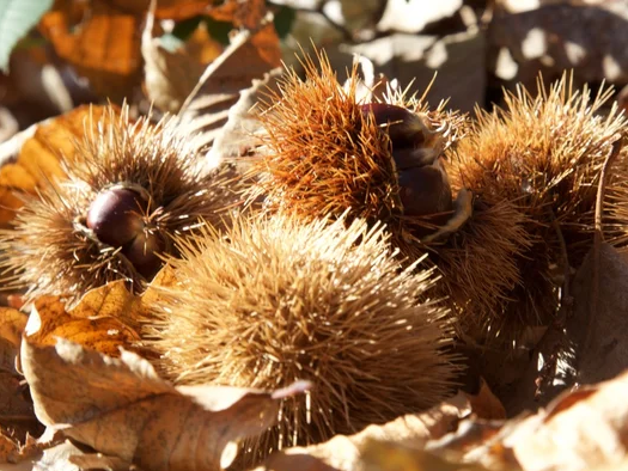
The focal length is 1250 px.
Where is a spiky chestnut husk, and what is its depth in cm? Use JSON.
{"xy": [304, 325], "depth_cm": 26.3}
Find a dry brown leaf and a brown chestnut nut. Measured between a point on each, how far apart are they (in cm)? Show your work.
Dry brown leaf: pixel (613, 317), depth ≈ 29.8 cm
Brown chestnut nut: pixel (398, 123), depth ≈ 30.0 cm
Gap in the image plane ≈ 6.9 cm
Depth gap = 30.0 − 29.8 = 0.2 cm
Total distance = √(gap in the image plane² + depth gap²) = √(6.9² + 0.2²) = 6.9 cm
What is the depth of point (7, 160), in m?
0.407
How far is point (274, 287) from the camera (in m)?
0.267
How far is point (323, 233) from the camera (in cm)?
28.2
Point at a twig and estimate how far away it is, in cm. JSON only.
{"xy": [598, 242], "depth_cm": 30.4}
